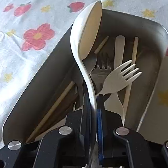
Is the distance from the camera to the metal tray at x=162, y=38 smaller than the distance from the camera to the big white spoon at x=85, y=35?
nope
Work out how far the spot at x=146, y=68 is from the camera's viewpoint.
Its depth is about 20.6 cm.
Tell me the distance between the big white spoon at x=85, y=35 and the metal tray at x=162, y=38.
Just about 10.4 cm.
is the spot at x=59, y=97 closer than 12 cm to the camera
nope
